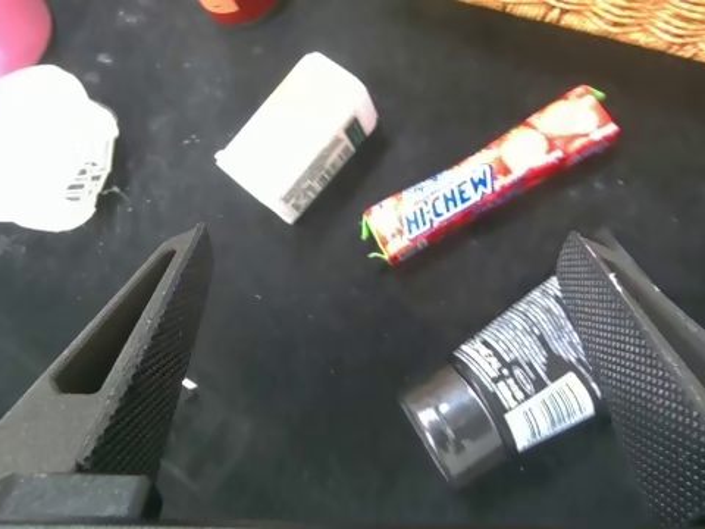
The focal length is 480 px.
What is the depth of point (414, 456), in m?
0.231
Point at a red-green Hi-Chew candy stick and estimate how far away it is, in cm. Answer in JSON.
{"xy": [569, 131], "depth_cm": 22.8}
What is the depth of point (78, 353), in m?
0.084
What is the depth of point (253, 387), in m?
0.260
